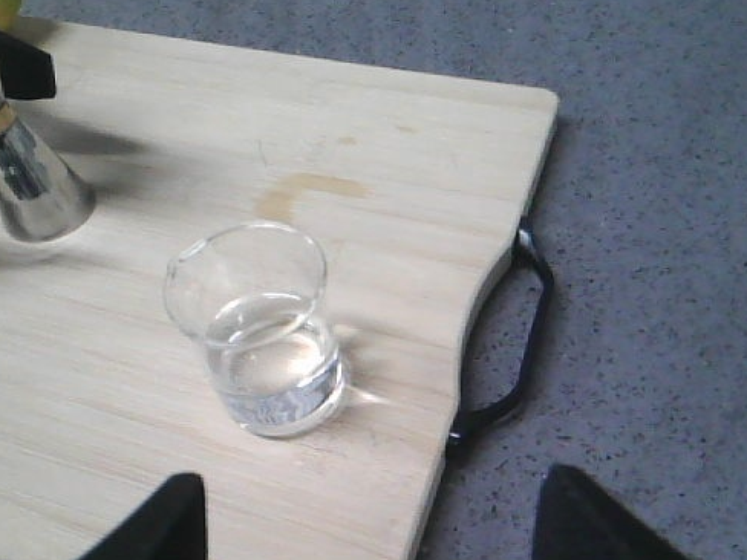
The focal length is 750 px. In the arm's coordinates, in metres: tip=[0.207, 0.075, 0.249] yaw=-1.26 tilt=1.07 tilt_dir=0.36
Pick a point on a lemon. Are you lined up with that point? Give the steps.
Lemon: at (2, 6)
Going straight down, the gripper lands: below the image
Offset right in the image: about -0.201 m
Offset up in the image: about 0.341 m
Image right, in the arm's axes = (cos(yaw), sin(yaw)) = (cos(-1.26), sin(-1.26)) = (0.306, -0.952)
Image up, in the arm's axes = (-sin(yaw), cos(yaw)) = (0.952, 0.306)
Move = offset right * image right + offset up * image up = -0.201 * (0.306, -0.952) + 0.341 * (0.952, 0.306) = (0.263, 0.296) m
Target = tip + move = (0.207, 0.075) + (0.263, 0.296) = (0.470, 0.371) m
Length of the move = sqrt(0.263^2 + 0.296^2) = 0.396 m
Lined up (within 0.02 m)? 0.396 >= 0.02, so no
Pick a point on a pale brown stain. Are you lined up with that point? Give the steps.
Pale brown stain: at (274, 205)
Going straight down, the gripper lands: below the image
Offset right in the image: about -0.054 m
Offset up in the image: about 0.201 m
Image right, in the arm's axes = (cos(yaw), sin(yaw)) = (cos(-1.26), sin(-1.26)) = (0.306, -0.952)
Image up, in the arm's axes = (-sin(yaw), cos(yaw)) = (0.952, 0.306)
Move = offset right * image right + offset up * image up = -0.054 * (0.306, -0.952) + 0.201 * (0.952, 0.306) = (0.175, 0.113) m
Target = tip + move = (0.207, 0.075) + (0.175, 0.113) = (0.382, 0.188) m
Length of the move = sqrt(0.175^2 + 0.113^2) = 0.208 m
Lined up (within 0.02 m)? 0.208 >= 0.02, so no
